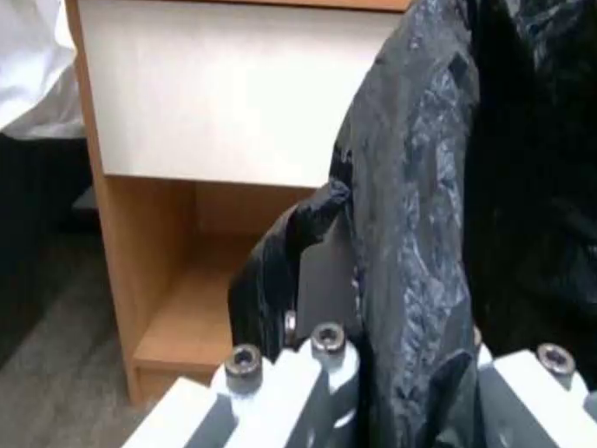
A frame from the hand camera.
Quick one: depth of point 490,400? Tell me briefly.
That's 3.3 in.

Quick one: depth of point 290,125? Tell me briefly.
That's 18.2 in.

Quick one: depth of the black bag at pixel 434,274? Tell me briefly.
That's 3.6 in.

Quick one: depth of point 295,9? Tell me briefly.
That's 16.6 in.

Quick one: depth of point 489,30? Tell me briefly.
That's 5.7 in.

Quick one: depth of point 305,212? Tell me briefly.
That's 5.7 in.

